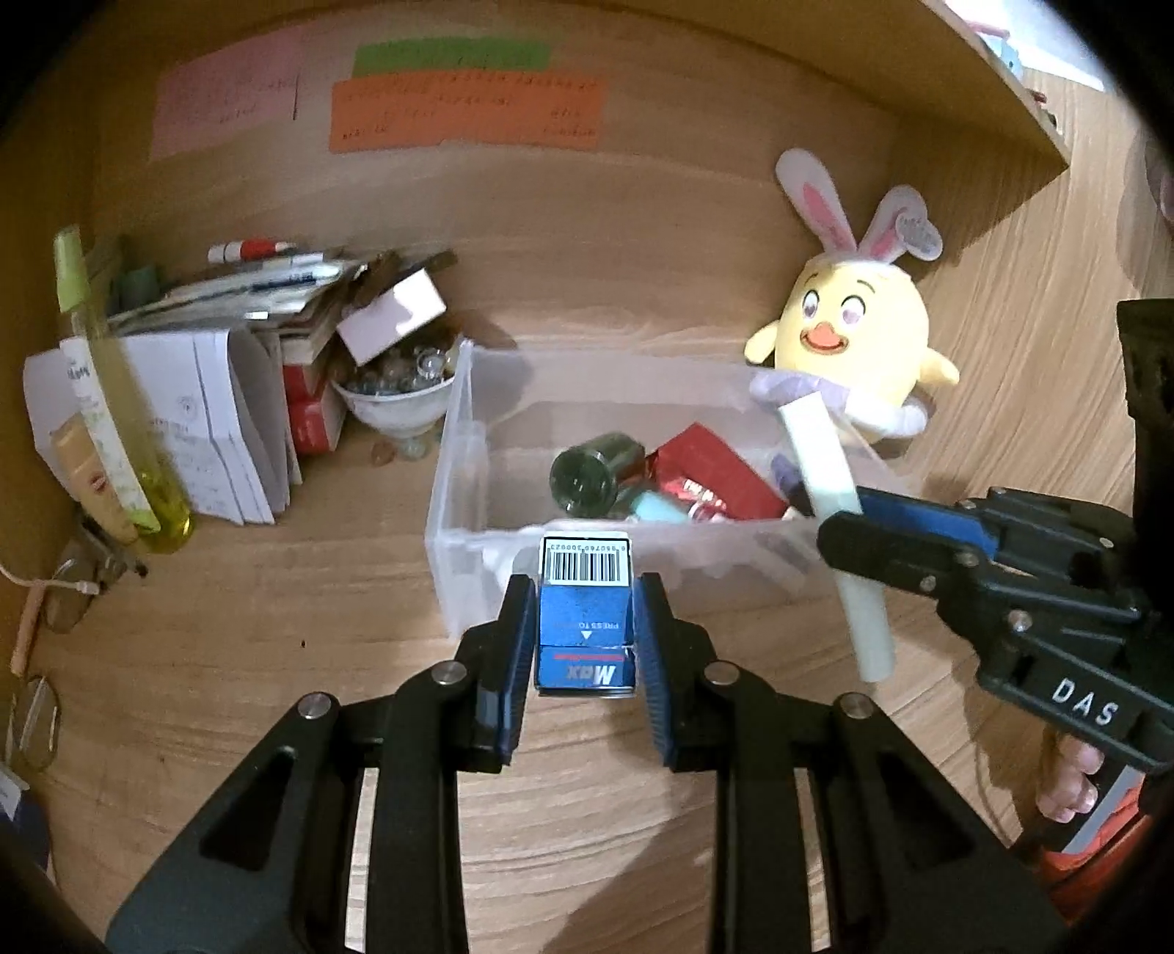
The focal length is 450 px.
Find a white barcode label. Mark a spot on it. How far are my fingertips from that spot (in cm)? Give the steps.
Where the fingertips would meet: at (585, 591), depth: about 13.1 cm
White barcode label: at (577, 561), depth: about 12.9 cm
Forward = object depth - fingertip depth = 12.9 - 13.1 = -0.2 cm
Right of the fingertips: about -0.2 cm
Down from the fingertips: about -0.9 cm
Total distance = sqrt(forward^2 + right^2 + down^2) = sqrt((-0.2)^2 + (-0.2)^2 + (-0.9)^2) = 0.9 cm
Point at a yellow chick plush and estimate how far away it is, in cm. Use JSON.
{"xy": [853, 323], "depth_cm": 30.5}
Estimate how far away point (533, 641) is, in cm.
11.1
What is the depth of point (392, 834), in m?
0.041
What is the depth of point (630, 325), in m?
0.400
